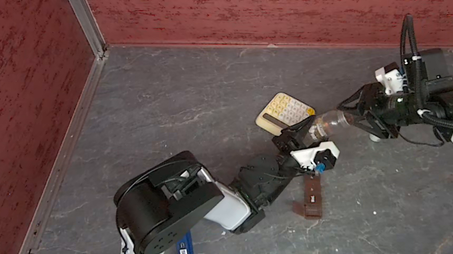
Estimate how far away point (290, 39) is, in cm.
125.2
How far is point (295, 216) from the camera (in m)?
0.886
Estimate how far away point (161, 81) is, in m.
1.156
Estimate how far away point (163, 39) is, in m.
1.258
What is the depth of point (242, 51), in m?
1.239
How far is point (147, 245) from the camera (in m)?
0.485
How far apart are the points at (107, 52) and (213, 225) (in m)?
0.702
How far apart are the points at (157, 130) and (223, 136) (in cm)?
18.3
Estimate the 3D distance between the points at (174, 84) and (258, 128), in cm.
29.9
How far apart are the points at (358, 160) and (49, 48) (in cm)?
86.2
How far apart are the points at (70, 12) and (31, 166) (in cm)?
44.8
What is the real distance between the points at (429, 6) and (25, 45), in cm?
109.3
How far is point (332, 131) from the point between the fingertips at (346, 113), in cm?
4.8
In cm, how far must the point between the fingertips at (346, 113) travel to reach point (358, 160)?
24.2
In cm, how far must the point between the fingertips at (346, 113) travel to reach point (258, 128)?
31.4
